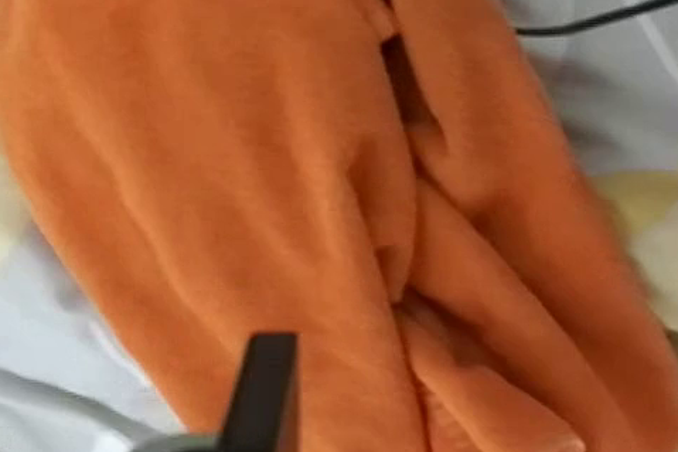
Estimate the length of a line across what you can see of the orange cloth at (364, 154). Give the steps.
Physical size ≈ 25.6 cm
Opposite edges: (93, 301), (527, 66)
Apparent size = √((527 - 93)² + (301 - 66)²) = 494 px
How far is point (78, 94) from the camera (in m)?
0.509
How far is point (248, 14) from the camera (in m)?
0.486
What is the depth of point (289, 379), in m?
0.140
